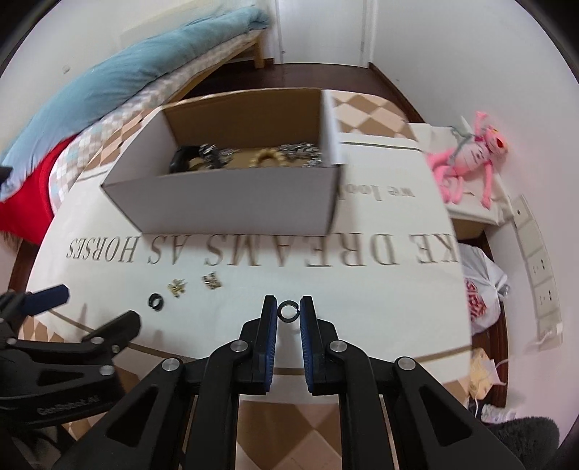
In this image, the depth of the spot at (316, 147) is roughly 0.22 m.
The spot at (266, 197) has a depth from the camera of 0.14 m.
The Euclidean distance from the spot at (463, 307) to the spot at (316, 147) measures 0.21 m.
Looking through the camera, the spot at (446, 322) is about 0.13 m away.
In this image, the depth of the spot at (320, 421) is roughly 0.11 m.
